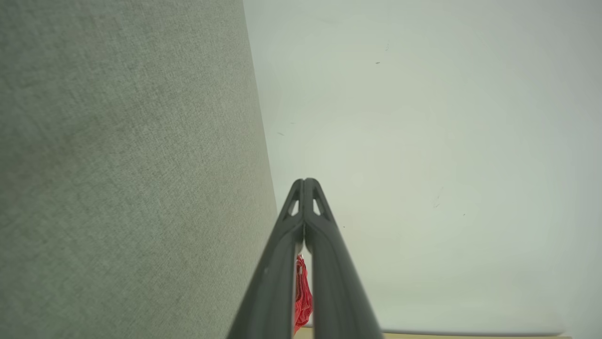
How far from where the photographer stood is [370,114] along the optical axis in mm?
461

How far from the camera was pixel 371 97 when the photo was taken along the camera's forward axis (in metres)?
0.44

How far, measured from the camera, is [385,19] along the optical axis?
388 millimetres

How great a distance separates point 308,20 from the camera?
0.41 meters

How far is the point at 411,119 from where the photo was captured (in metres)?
0.47

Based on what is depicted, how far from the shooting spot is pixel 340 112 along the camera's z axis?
465 mm

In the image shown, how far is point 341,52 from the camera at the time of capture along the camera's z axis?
411mm

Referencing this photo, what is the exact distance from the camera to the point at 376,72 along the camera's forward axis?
420 millimetres

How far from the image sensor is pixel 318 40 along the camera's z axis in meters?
0.41
